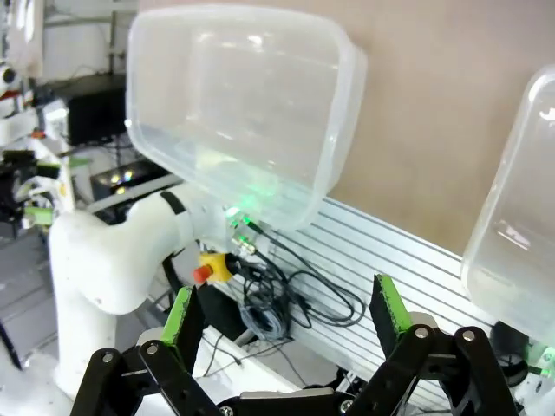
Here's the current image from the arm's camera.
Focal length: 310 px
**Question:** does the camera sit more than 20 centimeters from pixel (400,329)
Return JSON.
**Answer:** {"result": false}

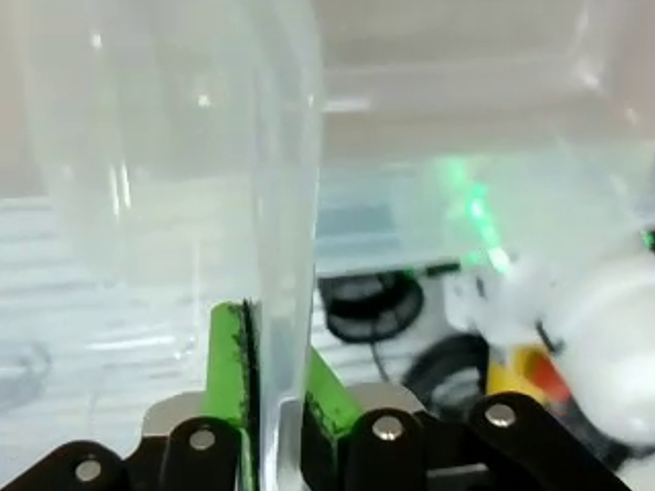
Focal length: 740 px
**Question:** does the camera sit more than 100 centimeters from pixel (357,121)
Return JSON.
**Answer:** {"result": false}

